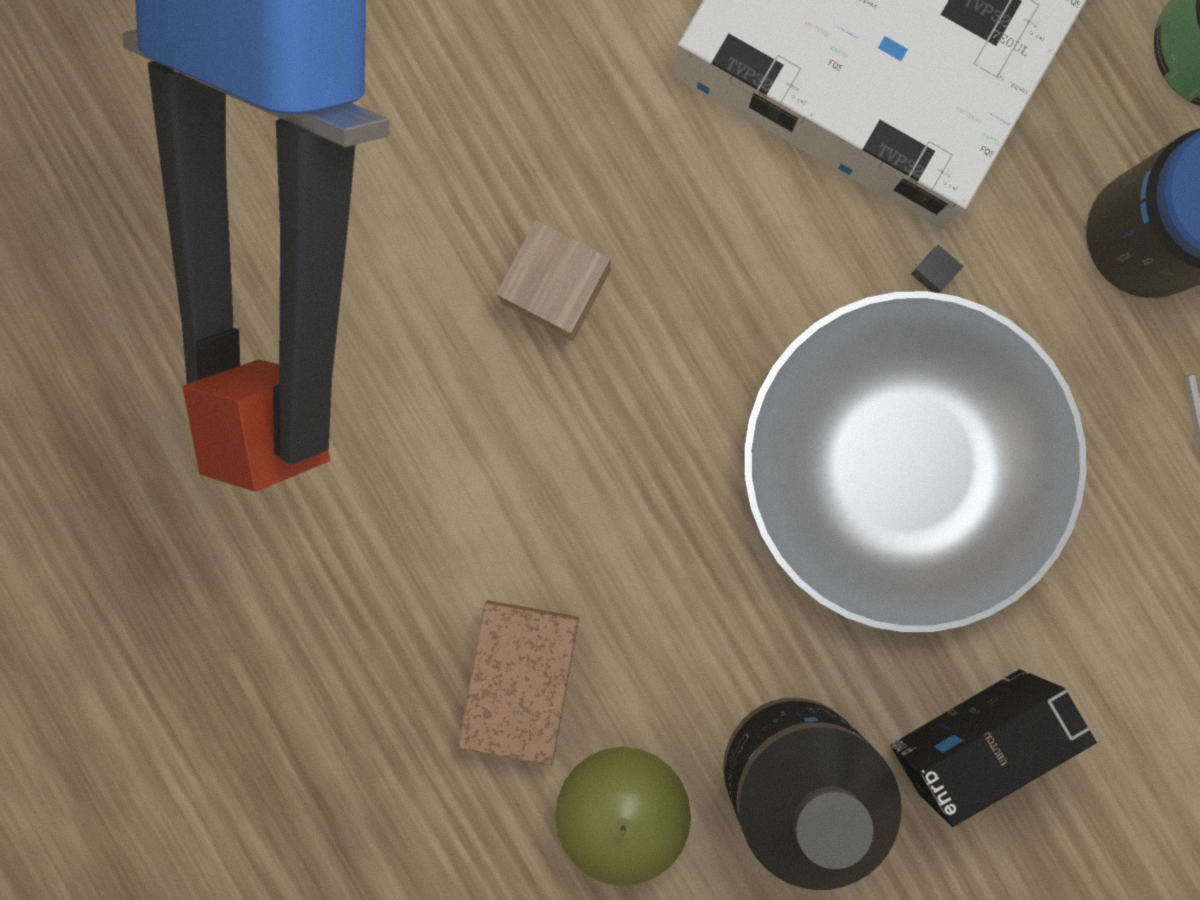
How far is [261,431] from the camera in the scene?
58.0 cm

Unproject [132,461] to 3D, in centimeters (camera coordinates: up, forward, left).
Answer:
(-0.6, 81.2, 23.0)

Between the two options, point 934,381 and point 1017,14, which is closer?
point 1017,14

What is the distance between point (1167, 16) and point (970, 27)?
0.11 meters

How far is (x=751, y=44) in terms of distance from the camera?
2.481 ft

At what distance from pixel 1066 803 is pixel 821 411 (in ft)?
0.73

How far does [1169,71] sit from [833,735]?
36.6cm

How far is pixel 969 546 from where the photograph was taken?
79.8 centimetres

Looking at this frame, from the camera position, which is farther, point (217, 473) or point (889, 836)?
point (889, 836)

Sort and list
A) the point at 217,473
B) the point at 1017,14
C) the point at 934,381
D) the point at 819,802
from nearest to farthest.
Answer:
the point at 217,473 < the point at 819,802 < the point at 1017,14 < the point at 934,381

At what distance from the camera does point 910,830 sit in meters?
0.80

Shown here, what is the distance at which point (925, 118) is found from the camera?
75.4 centimetres

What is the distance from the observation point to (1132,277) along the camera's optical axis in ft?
2.54

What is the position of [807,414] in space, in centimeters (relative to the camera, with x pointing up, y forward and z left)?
(1.7, 80.0, -10.0)

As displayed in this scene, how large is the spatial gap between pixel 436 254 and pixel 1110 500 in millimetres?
351

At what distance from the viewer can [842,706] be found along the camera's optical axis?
2.639 feet

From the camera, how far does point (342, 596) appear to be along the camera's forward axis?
809mm

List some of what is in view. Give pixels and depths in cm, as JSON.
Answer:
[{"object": "bottle", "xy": [811, 794], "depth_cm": 65.9}, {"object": "bowl", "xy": [915, 461], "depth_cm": 80.4}]
